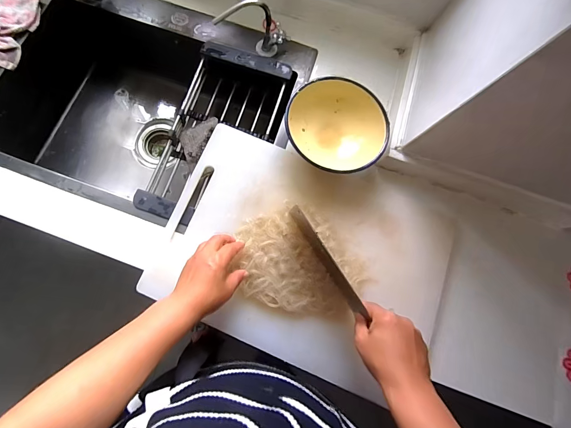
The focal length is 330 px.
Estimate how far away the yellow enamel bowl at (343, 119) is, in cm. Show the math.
Edges: (284, 125), (389, 125)
Physical size ≈ 18.0 cm
Size in pixels = 389 - 284 = 105 px
Distance from the camera = focal length · physical size / size in pixels = 330 · 18.0 / 105 = 56.6 cm
